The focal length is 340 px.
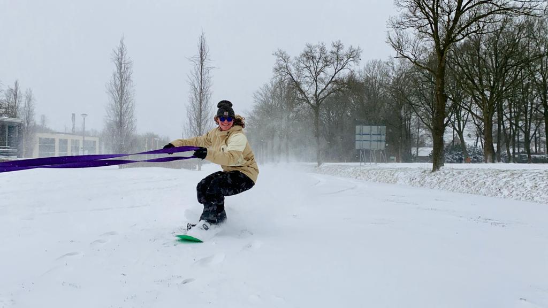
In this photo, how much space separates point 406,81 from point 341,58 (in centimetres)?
1040

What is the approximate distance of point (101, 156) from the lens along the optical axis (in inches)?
161

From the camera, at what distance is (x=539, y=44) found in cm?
2614

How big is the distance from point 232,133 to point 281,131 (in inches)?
1820

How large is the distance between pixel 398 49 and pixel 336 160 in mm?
38018

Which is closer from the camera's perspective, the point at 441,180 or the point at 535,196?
the point at 535,196

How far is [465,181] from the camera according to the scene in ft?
47.4

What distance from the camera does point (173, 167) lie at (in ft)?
100

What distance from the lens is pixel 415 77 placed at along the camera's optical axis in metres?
34.2

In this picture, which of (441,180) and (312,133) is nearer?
(441,180)

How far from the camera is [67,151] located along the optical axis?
197 feet

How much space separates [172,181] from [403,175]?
12555 millimetres

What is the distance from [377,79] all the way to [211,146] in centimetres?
5476

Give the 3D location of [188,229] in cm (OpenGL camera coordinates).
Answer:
(-117, -103, -468)

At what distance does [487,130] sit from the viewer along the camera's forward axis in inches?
989

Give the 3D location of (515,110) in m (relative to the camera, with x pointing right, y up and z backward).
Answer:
(28.97, 5.24, -41.09)

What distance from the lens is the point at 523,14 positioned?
15.7 metres

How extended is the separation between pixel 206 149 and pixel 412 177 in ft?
54.7

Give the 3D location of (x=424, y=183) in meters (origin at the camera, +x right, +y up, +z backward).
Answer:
(7.41, -1.46, -16.81)

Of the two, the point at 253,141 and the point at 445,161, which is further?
the point at 253,141

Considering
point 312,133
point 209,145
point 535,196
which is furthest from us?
point 312,133

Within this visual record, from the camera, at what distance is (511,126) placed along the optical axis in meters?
37.7

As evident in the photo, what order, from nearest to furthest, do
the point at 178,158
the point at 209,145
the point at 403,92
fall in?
1. the point at 178,158
2. the point at 209,145
3. the point at 403,92
